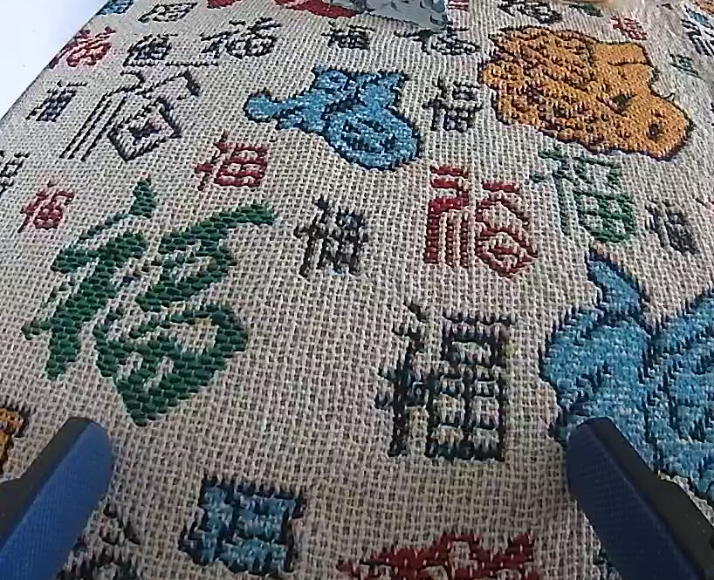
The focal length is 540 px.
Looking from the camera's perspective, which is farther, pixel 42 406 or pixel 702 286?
pixel 702 286

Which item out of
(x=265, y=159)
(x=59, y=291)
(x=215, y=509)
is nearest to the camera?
(x=215, y=509)

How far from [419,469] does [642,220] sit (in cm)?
10.6

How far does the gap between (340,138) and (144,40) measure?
10.8 centimetres

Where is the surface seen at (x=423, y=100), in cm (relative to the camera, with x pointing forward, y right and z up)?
(17.9, 2.4, 6.6)

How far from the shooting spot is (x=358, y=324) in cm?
12.9

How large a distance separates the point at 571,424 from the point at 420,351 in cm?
4.0

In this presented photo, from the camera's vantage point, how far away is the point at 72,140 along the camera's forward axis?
0.164m

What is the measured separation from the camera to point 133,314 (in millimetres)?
128

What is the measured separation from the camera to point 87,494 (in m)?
0.092

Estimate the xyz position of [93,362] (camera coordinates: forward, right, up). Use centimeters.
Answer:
(12.0, -6.4, -1.8)

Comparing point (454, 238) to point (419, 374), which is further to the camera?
point (454, 238)

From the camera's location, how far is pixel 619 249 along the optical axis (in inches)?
5.70

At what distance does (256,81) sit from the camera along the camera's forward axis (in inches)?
7.18

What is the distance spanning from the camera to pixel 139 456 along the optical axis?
0.108 meters

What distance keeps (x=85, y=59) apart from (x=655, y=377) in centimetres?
23.8

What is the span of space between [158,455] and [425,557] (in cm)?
6.1

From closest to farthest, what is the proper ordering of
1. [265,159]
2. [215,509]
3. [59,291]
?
[215,509] < [59,291] < [265,159]

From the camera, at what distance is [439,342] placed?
127mm

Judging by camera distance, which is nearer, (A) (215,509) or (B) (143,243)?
(A) (215,509)

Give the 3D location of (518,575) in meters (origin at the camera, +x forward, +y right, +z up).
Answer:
(0.097, 0.034, -0.059)

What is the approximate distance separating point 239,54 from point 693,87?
20.1 cm

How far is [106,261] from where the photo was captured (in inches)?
5.37
